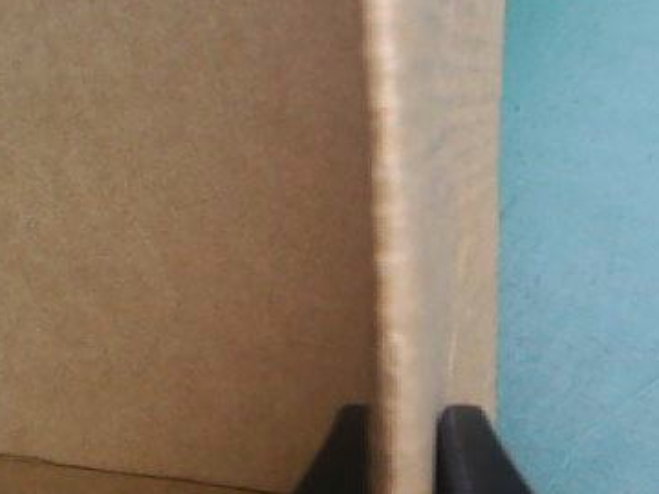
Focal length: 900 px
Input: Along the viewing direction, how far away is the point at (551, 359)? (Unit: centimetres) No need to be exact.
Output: About 34 cm
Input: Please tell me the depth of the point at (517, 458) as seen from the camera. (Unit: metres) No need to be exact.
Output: About 0.33 m
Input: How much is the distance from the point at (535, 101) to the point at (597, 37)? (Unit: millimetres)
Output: About 39 mm
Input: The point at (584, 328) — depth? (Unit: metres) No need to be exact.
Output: About 0.34 m
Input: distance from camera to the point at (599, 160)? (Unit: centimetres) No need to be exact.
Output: About 36 cm
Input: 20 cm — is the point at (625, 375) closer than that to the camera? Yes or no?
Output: No
